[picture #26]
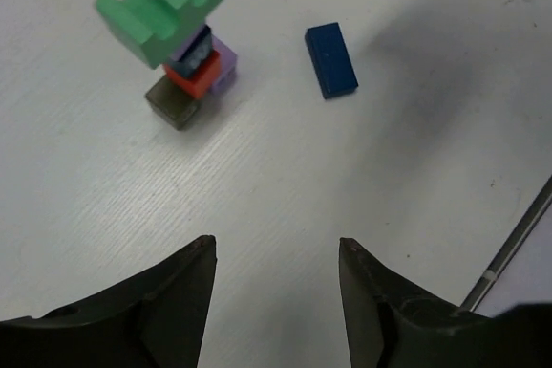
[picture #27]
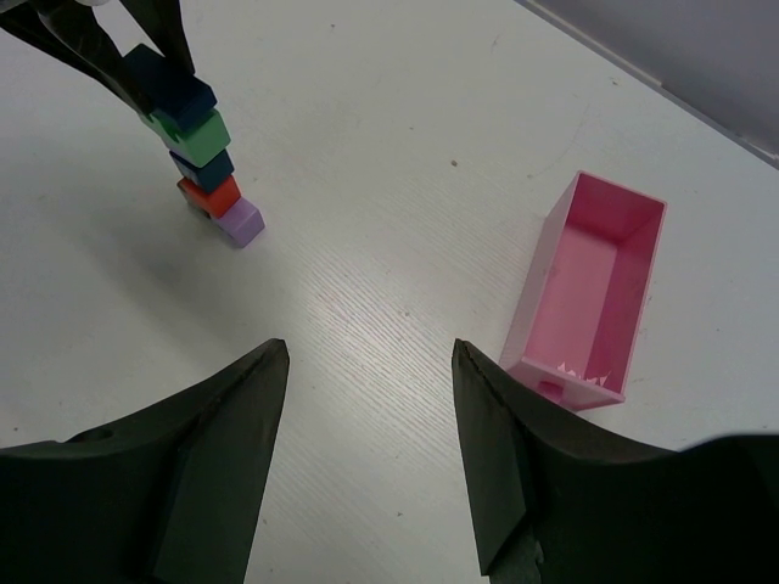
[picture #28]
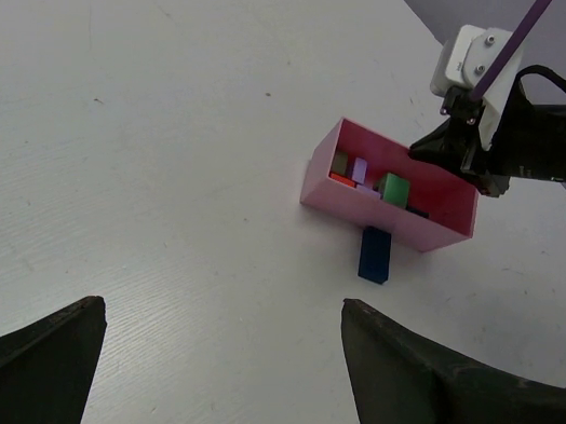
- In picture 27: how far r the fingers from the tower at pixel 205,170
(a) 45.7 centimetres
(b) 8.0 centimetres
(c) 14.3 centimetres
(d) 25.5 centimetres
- (d) 25.5 centimetres
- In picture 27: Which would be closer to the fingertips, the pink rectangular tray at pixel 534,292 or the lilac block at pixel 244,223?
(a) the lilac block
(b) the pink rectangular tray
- (b) the pink rectangular tray
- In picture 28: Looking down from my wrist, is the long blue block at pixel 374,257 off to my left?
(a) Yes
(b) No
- (b) No
